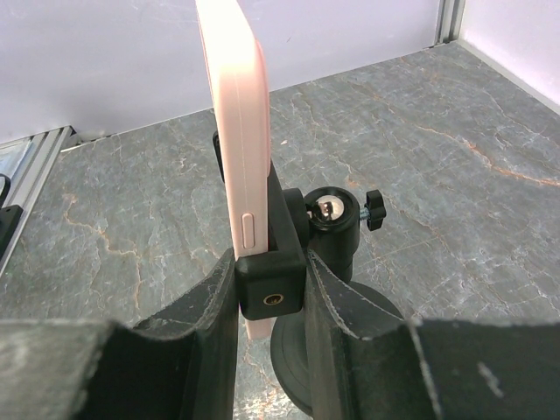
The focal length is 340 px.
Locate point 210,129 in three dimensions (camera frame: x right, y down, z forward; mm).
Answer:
(-107, -128, 538)

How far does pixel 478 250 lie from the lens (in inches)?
12.32

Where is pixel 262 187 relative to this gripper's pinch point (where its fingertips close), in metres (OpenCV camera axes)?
(-0.003, -0.027, -0.050)

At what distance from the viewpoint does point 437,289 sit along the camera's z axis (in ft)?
0.97

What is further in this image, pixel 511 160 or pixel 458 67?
pixel 458 67

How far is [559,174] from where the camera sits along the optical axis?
351 mm

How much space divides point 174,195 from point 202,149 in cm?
9.5

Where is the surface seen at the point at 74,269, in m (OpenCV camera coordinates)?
(-0.237, 0.069, 0.395)

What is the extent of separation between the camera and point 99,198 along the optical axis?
0.48 metres

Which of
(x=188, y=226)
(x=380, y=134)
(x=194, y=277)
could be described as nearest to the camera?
(x=194, y=277)

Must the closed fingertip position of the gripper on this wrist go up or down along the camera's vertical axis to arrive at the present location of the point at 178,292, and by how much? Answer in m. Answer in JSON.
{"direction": "down", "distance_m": 0.063}

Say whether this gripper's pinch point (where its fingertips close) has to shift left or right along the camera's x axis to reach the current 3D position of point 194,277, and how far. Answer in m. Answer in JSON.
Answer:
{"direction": "left", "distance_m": 0.085}

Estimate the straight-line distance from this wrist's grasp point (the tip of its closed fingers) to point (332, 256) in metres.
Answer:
0.07

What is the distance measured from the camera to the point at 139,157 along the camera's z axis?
524 mm

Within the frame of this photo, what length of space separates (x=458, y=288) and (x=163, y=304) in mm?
275

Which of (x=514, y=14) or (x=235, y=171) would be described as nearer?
(x=235, y=171)

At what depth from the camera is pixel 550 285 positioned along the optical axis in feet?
0.92

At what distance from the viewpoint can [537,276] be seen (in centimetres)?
28.7

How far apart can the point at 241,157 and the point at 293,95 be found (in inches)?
19.56

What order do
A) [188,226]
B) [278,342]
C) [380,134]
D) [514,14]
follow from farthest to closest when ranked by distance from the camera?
1. [514,14]
2. [380,134]
3. [188,226]
4. [278,342]

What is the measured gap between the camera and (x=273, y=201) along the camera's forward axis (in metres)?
0.14

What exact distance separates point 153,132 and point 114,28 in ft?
0.56

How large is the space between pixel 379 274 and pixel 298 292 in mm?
213

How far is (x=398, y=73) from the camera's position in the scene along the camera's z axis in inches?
21.20

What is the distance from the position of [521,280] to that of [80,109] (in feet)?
2.31

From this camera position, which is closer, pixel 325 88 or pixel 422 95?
pixel 422 95

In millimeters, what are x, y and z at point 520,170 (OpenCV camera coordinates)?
(260, -44, 365)
